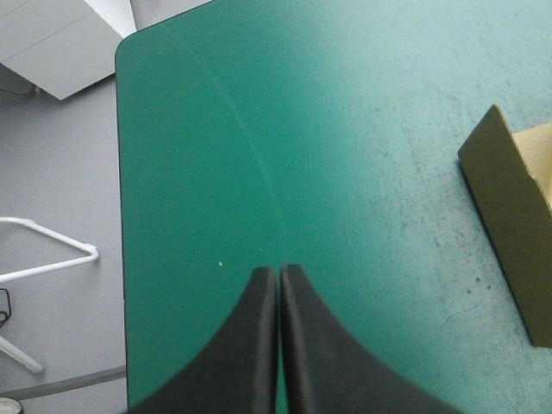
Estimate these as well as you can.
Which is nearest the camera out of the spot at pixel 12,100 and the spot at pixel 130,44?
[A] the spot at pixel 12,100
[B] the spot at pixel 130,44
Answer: [B]
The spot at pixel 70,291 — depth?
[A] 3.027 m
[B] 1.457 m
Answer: [B]
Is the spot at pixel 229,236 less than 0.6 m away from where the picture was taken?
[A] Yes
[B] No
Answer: [A]
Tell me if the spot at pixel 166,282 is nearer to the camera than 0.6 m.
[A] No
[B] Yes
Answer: [B]
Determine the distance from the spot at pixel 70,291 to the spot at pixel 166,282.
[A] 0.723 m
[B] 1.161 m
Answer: [B]
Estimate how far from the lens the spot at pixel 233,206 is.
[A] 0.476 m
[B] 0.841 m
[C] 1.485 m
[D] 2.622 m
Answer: [A]
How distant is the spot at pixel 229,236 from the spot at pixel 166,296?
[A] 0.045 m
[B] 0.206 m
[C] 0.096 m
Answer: [C]
